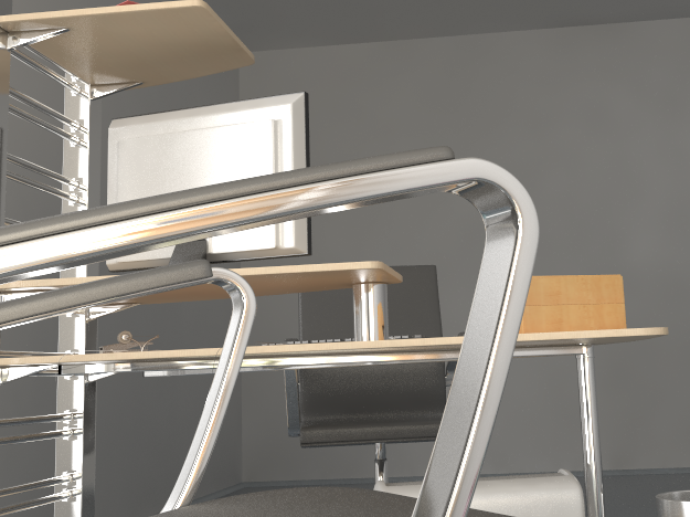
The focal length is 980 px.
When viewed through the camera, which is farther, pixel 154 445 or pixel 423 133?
pixel 423 133

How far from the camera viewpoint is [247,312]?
3.50ft

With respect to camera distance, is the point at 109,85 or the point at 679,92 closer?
the point at 109,85

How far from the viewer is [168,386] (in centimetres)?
544

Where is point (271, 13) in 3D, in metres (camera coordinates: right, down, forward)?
(-0.47, -1.57, 6.26)

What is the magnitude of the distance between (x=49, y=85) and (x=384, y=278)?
8.52ft

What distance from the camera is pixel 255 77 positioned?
696 centimetres

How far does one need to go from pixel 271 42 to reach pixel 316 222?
129cm

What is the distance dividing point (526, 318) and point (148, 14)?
3.43ft

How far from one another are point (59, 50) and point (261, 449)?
15.1 ft

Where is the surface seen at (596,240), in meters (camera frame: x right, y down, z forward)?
(1.66, -0.12, 6.36)

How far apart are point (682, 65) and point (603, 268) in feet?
4.87

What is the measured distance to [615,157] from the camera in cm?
640

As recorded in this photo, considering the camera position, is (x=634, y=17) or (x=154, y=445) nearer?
(x=154, y=445)

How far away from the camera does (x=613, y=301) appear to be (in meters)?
1.98

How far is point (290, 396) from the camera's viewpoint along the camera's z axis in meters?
2.95

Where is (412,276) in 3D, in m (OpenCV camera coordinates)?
(0.24, 0.06, 3.43)

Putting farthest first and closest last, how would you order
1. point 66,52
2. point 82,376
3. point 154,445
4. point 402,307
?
point 154,445 → point 402,307 → point 82,376 → point 66,52

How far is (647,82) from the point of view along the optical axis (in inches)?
252

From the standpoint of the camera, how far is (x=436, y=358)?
218 centimetres

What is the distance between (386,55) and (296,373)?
425 centimetres

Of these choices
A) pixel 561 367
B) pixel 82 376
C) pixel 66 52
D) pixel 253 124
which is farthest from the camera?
pixel 561 367

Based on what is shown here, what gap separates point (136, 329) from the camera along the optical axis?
5050 mm
